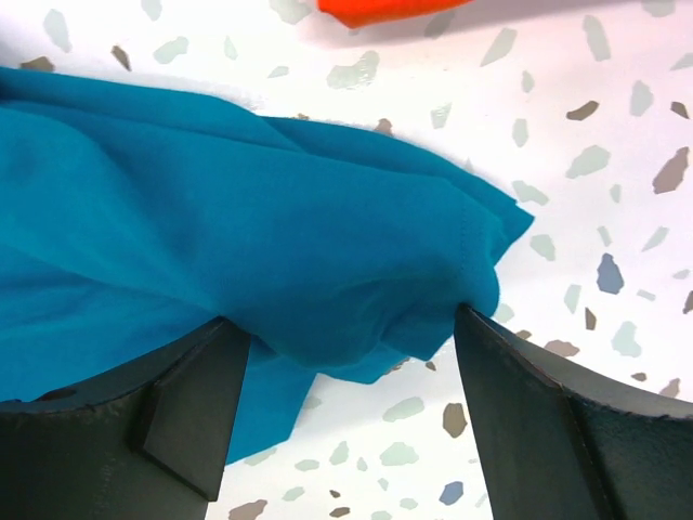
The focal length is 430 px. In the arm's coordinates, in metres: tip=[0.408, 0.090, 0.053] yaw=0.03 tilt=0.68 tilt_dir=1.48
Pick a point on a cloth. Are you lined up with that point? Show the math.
Cloth: pixel (162, 211)
Going straight down, the gripper lands at: (348, 308)
Error right in the image ≈ -0.064 m
Error up in the image ≈ 0.037 m
Image right, in the arm's axes = (cos(yaw), sin(yaw)) = (cos(0.03), sin(0.03)) = (1.000, 0.030)
Image up, in the arm's axes = (-sin(yaw), cos(yaw)) = (-0.030, 1.000)
Move = error right · image right + error up · image up = -0.064 · (1.000, 0.030) + 0.037 · (-0.030, 1.000) = (-0.065, 0.035) m
Goal = tip + move = (0.408, 0.090) + (-0.065, 0.035) = (0.343, 0.125) m
Distance to move = √((-0.065)² + 0.035²) = 0.074 m
Lined up (within 0.02 m)? 0.074 ≥ 0.02, so no
